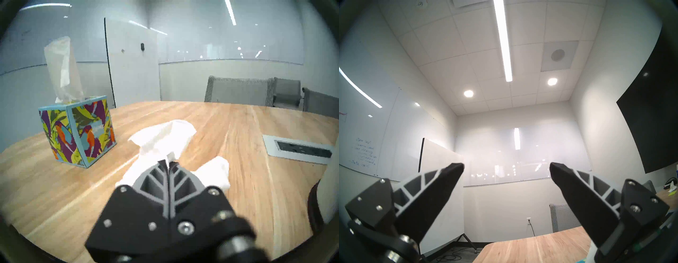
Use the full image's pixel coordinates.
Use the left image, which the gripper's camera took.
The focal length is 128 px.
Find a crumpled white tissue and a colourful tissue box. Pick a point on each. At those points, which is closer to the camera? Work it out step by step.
Crumpled white tissue: at (164, 139), depth: about 15.0 cm
Colourful tissue box: at (76, 132), depth: about 22.2 cm
Compare the depths: 15.0 < 22.2
Closer to the camera: crumpled white tissue
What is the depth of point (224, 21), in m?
1.95
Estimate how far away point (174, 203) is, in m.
0.07
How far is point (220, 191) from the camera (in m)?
0.07
